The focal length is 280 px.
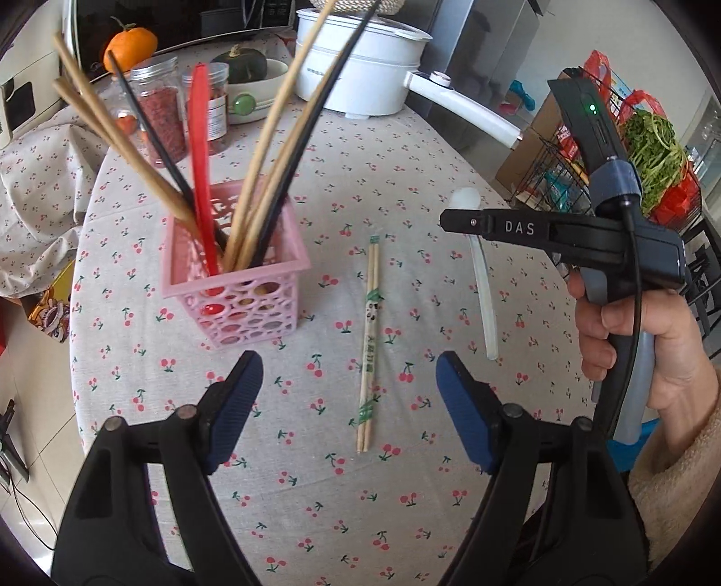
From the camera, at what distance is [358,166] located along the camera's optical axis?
34.4cm

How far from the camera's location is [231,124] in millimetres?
348

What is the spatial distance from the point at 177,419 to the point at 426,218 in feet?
1.027

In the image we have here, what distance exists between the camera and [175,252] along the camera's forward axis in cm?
12.8

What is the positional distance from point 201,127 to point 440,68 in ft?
1.875

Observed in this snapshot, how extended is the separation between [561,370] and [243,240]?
33.7 cm

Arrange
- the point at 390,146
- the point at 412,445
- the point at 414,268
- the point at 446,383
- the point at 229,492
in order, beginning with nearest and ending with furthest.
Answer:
the point at 446,383 < the point at 229,492 < the point at 412,445 < the point at 414,268 < the point at 390,146

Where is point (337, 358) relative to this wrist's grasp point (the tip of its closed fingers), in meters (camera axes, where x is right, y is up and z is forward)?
(-0.008, -0.024, 0.081)

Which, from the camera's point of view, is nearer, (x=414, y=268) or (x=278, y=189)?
(x=278, y=189)

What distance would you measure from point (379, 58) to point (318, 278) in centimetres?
34.1

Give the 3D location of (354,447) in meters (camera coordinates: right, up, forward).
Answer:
(0.004, -0.120, 0.177)

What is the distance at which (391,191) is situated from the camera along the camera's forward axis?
329 mm

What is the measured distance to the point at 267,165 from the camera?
0.313m

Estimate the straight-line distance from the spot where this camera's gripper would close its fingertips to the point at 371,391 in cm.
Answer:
8.5

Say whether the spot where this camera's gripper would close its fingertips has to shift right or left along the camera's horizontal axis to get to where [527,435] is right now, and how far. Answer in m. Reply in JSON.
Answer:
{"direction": "right", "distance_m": 0.052}

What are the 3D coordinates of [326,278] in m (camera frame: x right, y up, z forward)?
(-0.020, 0.005, 0.248)

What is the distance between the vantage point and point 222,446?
0.067 m

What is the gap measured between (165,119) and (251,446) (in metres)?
0.347

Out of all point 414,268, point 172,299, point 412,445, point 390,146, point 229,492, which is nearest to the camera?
point 229,492

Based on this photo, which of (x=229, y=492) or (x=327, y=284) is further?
(x=327, y=284)

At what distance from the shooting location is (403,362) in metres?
0.219

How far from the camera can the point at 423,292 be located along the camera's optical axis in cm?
26.0

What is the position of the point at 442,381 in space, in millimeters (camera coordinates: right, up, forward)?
(39, -40, 104)

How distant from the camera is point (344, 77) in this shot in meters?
0.337

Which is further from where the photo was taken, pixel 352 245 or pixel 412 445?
pixel 352 245

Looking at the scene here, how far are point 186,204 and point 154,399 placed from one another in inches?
5.84

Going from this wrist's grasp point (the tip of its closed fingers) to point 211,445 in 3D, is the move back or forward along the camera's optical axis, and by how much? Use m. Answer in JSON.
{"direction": "back", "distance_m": 0.069}
